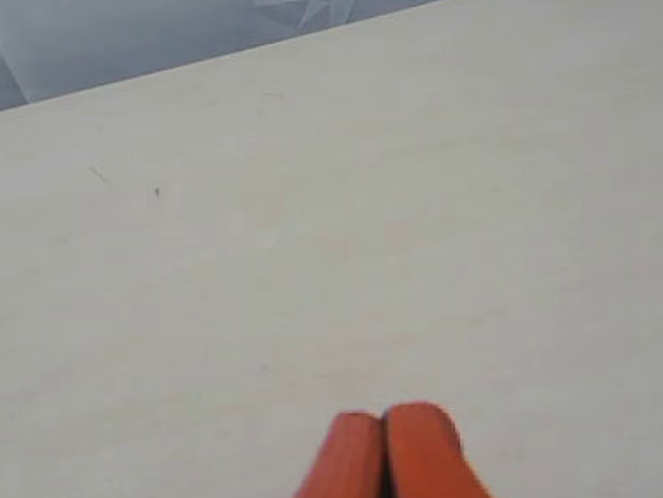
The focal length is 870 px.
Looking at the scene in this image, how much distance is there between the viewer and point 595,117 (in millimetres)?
475

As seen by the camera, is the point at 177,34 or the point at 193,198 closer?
the point at 193,198

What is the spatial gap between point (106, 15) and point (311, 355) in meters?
0.430

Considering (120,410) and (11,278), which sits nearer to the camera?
(120,410)

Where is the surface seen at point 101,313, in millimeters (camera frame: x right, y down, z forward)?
(-113, 32, 438)

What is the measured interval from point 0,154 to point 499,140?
1.132 ft

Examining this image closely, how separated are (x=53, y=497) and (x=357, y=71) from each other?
34.8 centimetres

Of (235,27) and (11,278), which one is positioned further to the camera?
(235,27)

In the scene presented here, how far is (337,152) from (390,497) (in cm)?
42.1

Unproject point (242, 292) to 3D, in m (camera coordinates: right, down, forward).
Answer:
(-0.043, 0.021, 0.425)

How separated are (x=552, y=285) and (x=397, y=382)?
0.083 metres

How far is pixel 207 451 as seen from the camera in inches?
13.68

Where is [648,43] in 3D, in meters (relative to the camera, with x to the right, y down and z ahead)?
(0.196, -0.127, 0.529)

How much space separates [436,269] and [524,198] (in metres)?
0.065

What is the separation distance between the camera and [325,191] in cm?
47.9

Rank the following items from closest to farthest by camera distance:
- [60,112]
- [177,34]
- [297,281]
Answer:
[297,281] < [60,112] < [177,34]

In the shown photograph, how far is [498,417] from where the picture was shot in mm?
325

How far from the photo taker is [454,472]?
9.6 centimetres

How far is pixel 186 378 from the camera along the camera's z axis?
0.384 meters

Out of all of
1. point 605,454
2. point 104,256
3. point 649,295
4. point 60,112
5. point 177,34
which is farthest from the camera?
point 177,34

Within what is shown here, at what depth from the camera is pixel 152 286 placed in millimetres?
445

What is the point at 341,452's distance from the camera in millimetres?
101

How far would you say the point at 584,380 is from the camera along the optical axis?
33.0 cm
